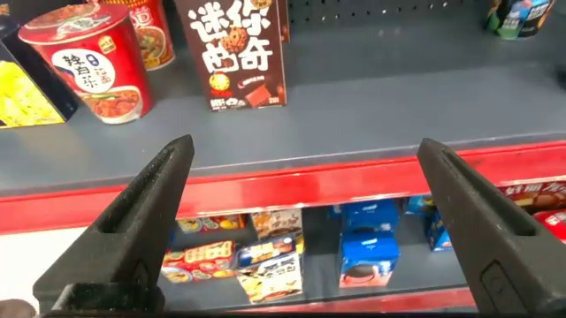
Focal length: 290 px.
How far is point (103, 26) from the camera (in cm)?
25.2
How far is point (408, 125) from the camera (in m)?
0.280
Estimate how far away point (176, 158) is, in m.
0.110
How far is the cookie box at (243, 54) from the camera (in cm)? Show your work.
Physical size ≈ 8.2 cm
Opposite edges: (192, 55), (282, 54)
Size in pixels = √((282 - 192)² + (55 - 54)²) = 90 px
Depth = focal length · physical size / size in pixels = 290 · 8.2 / 90 = 26.4 cm
